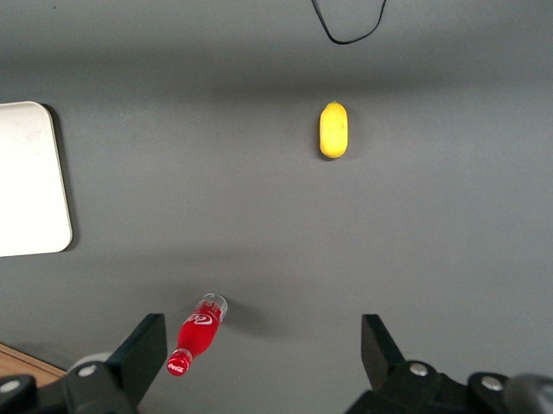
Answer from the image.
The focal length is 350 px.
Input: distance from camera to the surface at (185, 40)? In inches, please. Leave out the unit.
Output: 21.5
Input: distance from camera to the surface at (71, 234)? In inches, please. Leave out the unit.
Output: 23.4
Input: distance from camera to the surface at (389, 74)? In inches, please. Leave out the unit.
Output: 21.5
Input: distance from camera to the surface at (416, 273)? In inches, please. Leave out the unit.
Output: 23.2
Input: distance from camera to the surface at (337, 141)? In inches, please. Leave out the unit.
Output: 20.0
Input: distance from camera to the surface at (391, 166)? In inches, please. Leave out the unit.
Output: 22.2
